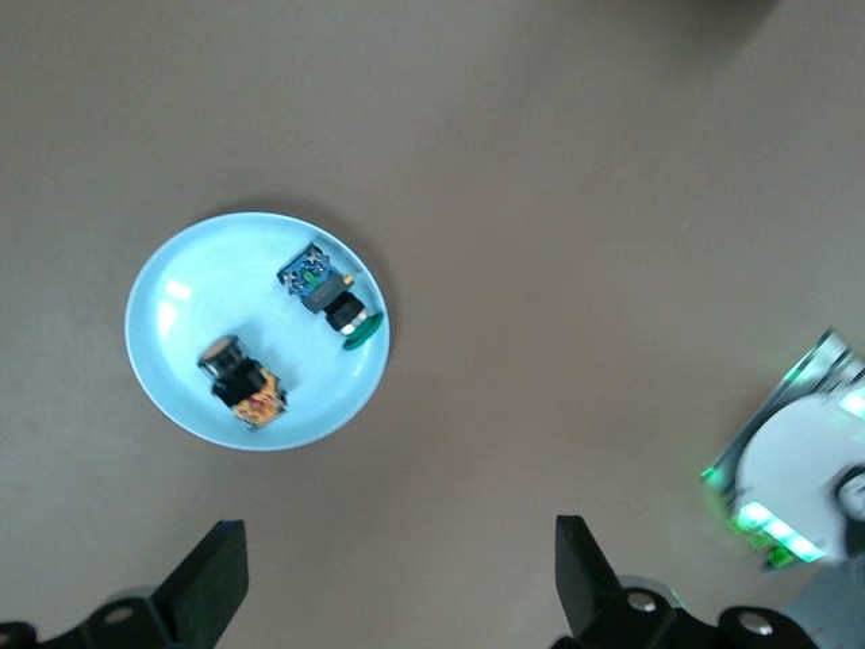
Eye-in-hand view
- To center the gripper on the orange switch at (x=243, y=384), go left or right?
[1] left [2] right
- 1
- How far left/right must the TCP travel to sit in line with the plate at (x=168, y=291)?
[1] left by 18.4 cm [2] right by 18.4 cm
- 1
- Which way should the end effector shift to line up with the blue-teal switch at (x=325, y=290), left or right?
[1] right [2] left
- 2
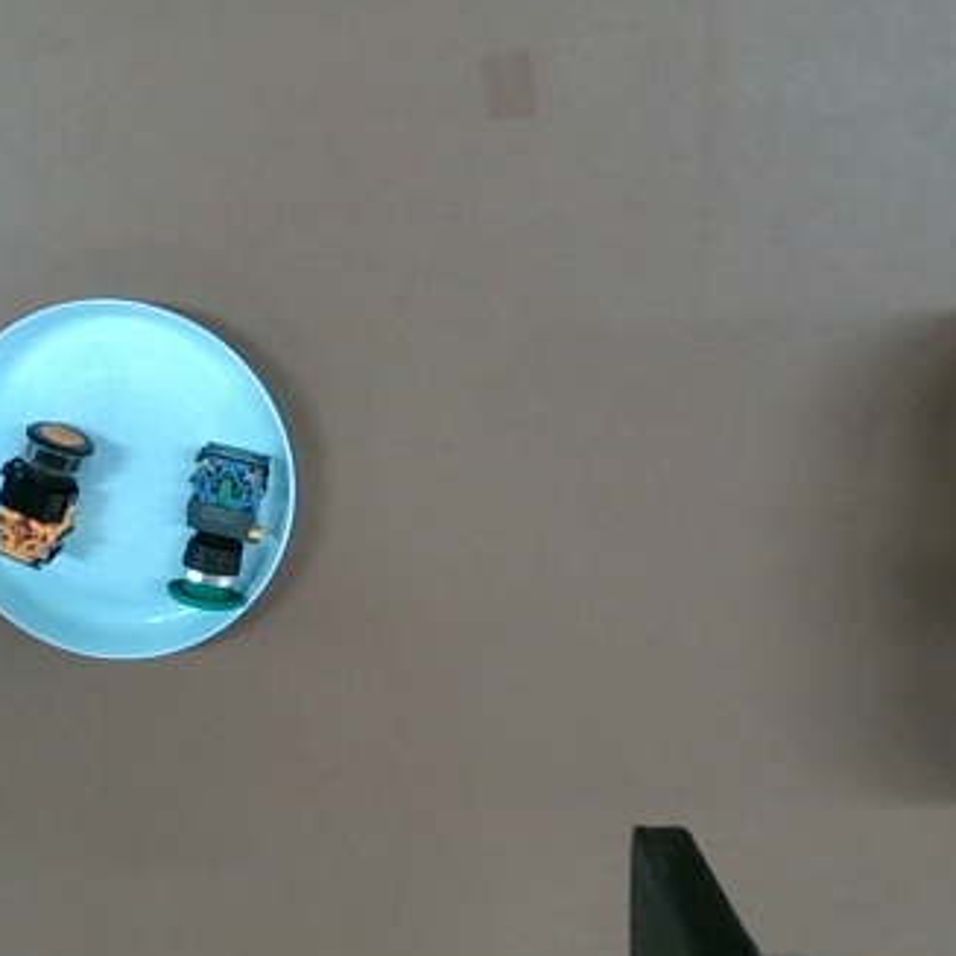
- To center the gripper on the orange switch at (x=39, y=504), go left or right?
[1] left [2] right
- 1
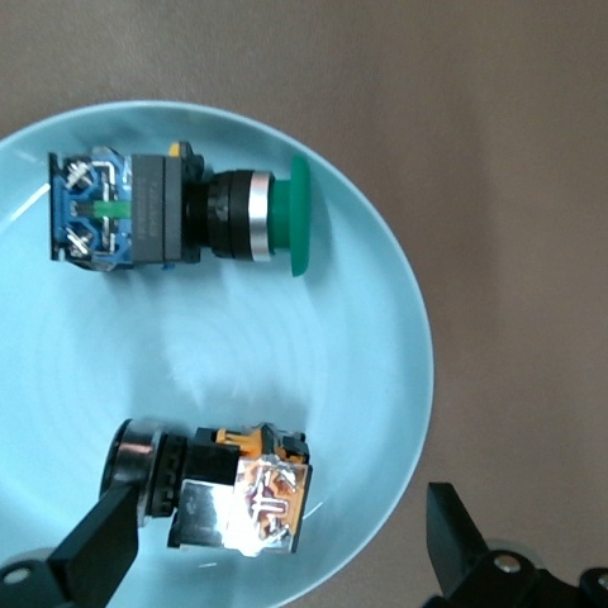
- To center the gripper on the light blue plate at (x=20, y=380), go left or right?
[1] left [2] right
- 1
